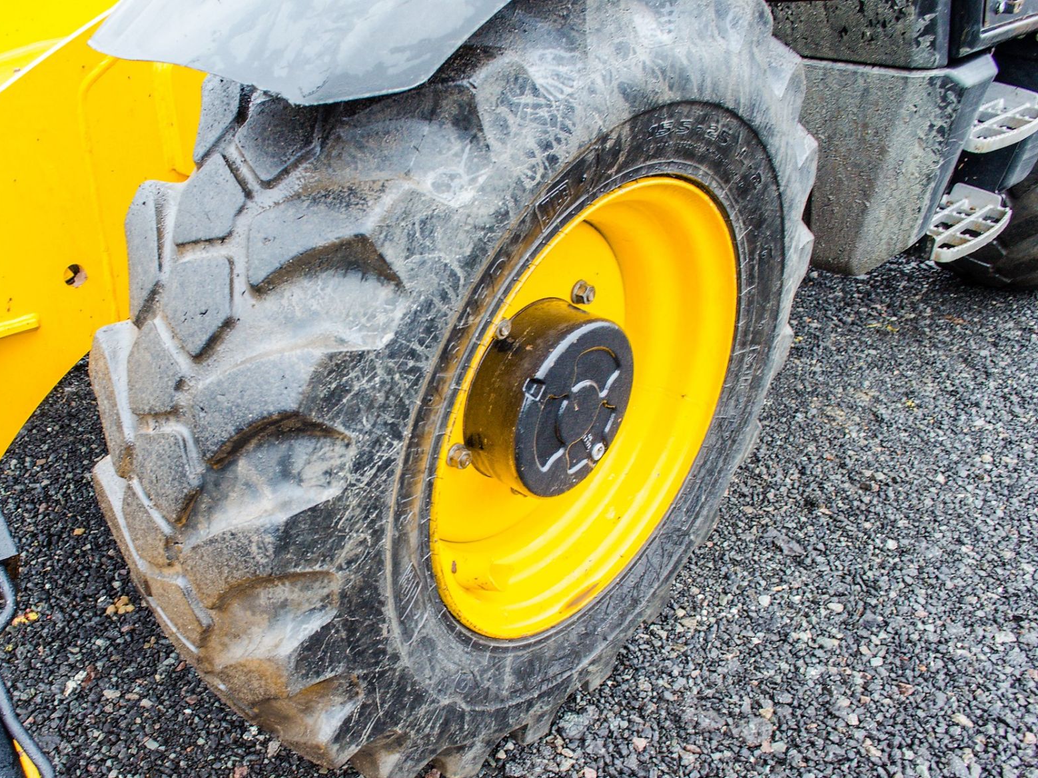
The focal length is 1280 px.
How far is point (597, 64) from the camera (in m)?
1.21
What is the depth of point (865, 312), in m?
2.45
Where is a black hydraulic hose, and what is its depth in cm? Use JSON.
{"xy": [7, 697], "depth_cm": 111.7}
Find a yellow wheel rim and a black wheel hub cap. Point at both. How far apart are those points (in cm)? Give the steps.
Yellow wheel rim: at (652, 441), depth ≈ 167.3 cm
Black wheel hub cap: at (549, 397), depth ≈ 139.0 cm
Gap across the image ≈ 17.6 cm
Depth gap = 167.3 − 139.0 = 28.3 cm
Total distance = √(gap across the image² + depth gap²) = √(17.6² + 28.3²) = 33.3 cm
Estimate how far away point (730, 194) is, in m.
1.41
